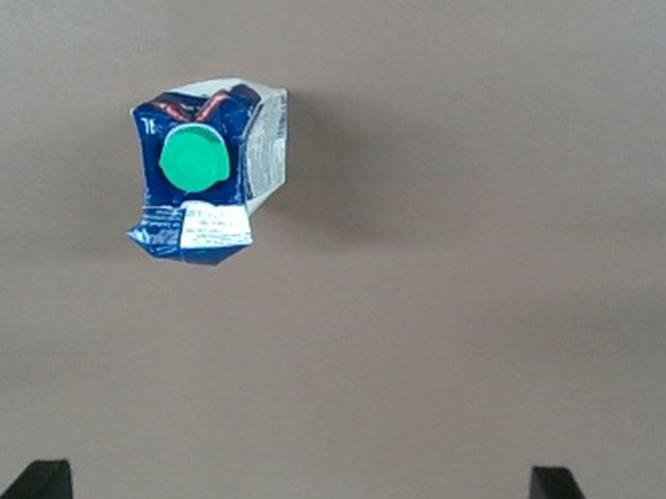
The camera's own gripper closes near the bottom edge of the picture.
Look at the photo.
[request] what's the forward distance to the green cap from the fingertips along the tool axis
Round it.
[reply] 23 centimeters
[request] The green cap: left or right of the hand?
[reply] Left
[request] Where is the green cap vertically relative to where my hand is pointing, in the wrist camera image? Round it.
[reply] 6 centimeters up
